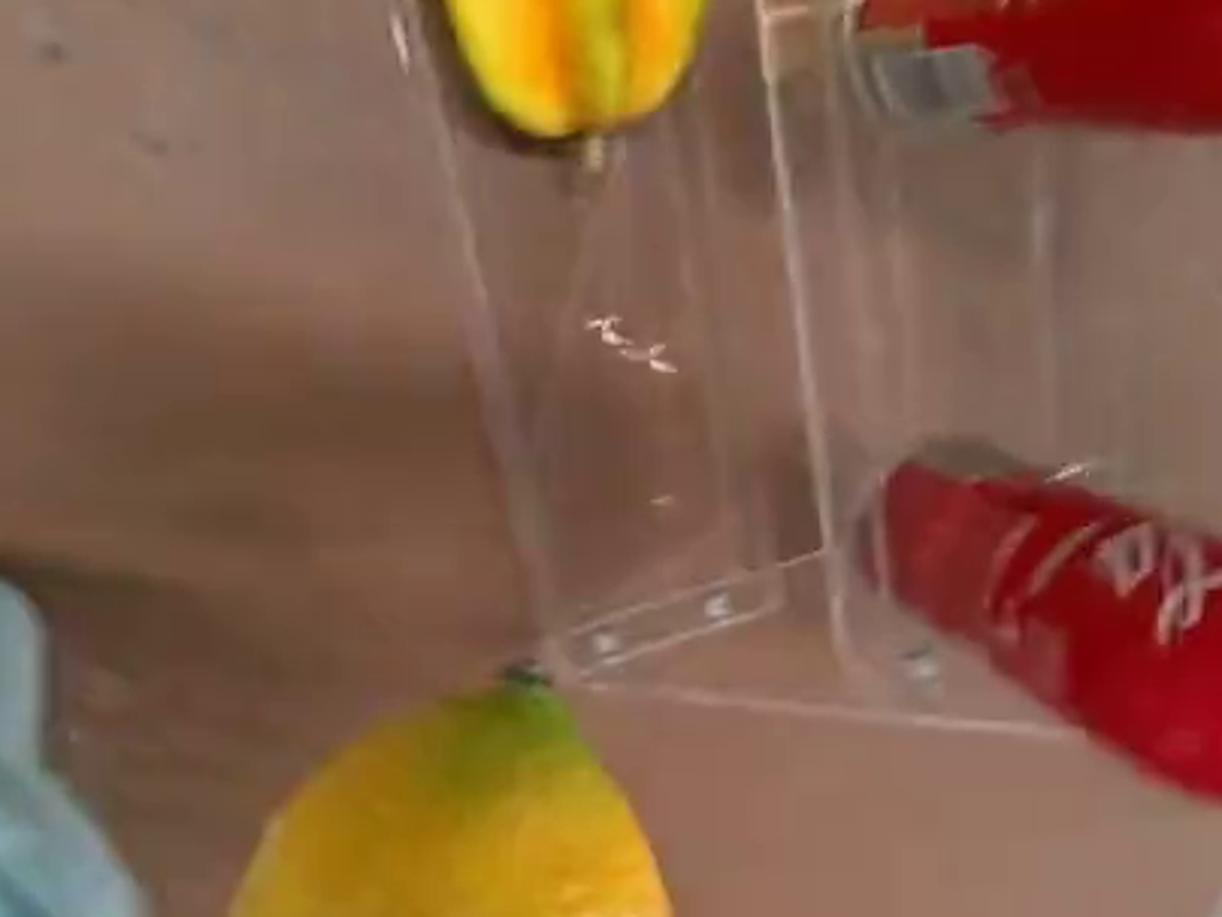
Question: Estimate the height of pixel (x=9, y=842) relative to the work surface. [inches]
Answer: 7.1 in

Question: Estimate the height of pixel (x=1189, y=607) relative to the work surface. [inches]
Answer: 7.4 in

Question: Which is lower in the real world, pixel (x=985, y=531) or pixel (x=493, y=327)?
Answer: pixel (x=493, y=327)

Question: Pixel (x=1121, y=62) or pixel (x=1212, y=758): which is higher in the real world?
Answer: pixel (x=1212, y=758)

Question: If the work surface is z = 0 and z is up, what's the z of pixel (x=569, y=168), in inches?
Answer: 0.0 in

